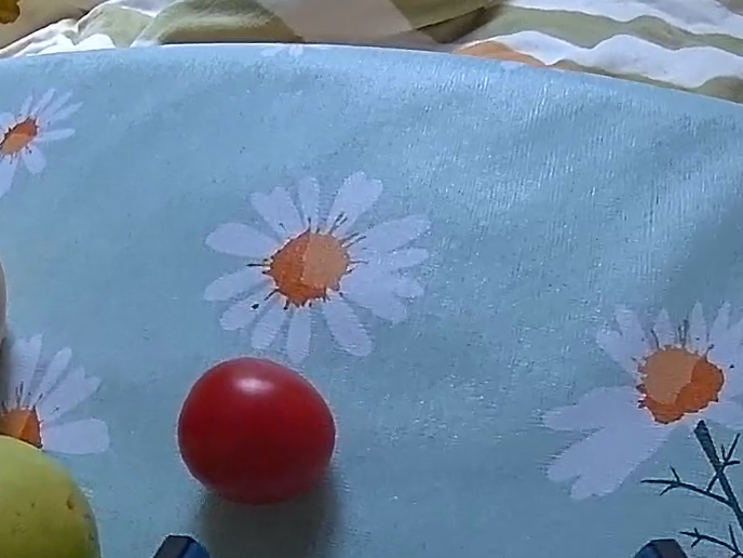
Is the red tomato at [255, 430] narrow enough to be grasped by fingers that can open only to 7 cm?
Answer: Yes
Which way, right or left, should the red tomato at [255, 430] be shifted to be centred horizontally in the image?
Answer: Right
